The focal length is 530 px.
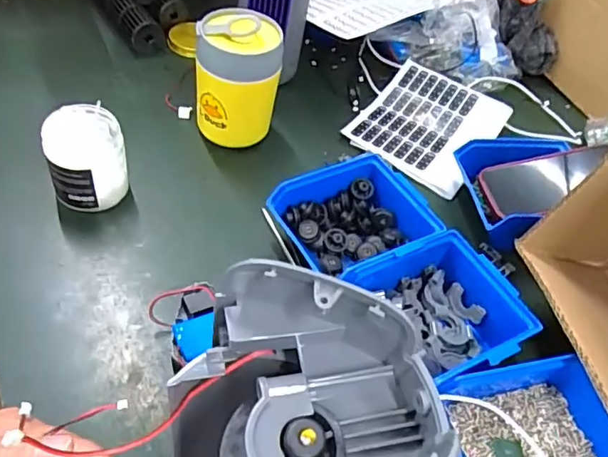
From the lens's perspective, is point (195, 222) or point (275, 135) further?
point (275, 135)

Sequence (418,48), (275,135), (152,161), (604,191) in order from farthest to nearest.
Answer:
(418,48) → (275,135) → (152,161) → (604,191)

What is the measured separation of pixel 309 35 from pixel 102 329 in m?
0.538

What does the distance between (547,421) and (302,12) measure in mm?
517

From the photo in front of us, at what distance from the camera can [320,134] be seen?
0.695 meters

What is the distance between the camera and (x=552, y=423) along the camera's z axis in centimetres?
44.9

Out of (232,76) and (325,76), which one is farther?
(325,76)

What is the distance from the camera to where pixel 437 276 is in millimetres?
524

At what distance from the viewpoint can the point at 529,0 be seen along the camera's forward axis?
771 millimetres

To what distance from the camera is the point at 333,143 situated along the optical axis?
2.248 ft

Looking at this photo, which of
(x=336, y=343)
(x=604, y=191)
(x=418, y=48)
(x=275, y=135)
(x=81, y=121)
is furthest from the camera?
(x=418, y=48)

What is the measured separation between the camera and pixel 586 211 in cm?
48.4

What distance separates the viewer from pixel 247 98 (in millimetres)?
583

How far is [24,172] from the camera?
22.39 inches

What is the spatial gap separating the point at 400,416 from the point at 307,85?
0.663 metres

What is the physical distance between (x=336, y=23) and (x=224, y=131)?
0.766 feet

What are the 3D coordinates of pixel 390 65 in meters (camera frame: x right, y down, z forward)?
(0.123, -0.234, 0.776)

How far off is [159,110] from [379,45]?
337 mm

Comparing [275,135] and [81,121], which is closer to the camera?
[81,121]

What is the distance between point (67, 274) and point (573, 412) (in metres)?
0.460

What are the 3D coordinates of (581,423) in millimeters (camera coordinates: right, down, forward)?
(226, 159, 450)

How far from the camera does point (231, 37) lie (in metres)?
0.565

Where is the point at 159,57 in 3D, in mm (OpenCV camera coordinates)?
(-205, -243, 745)
